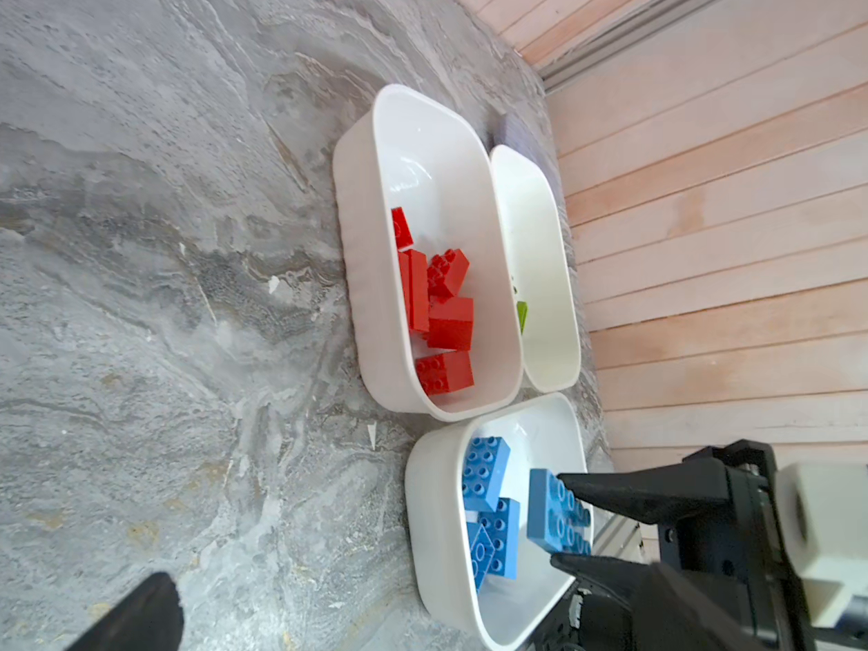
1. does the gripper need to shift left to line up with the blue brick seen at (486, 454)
no
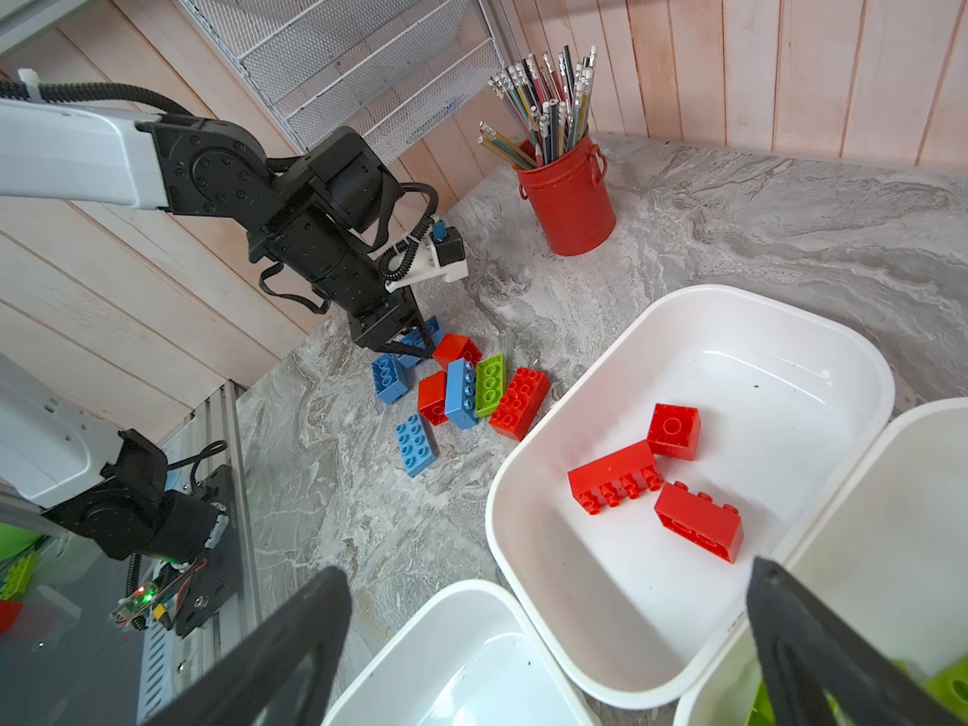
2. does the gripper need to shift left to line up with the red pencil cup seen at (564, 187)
no
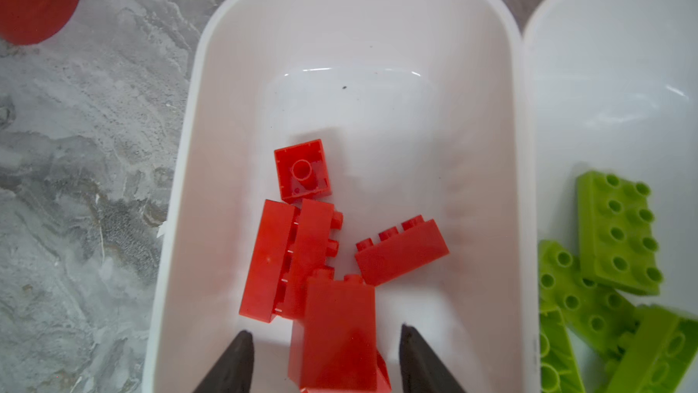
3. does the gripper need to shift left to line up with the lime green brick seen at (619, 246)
no
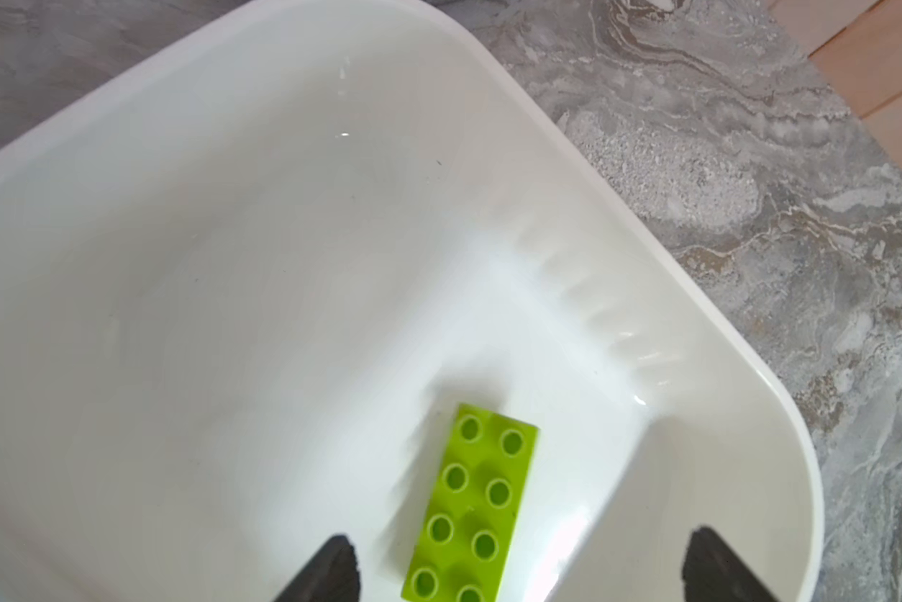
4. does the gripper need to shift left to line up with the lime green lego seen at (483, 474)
yes
